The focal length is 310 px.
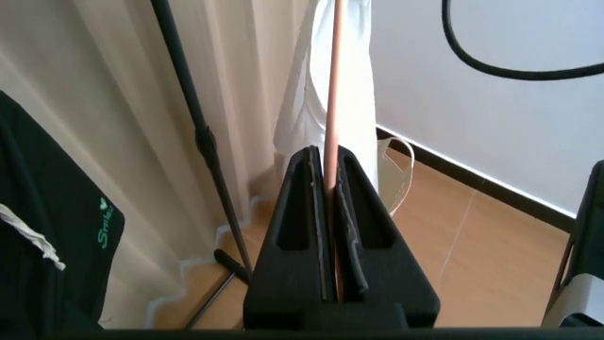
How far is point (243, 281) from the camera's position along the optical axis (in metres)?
1.176

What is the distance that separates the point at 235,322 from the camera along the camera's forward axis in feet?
3.574

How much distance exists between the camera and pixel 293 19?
907mm

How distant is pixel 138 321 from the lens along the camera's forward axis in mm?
1010

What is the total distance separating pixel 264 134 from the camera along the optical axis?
1.104 metres
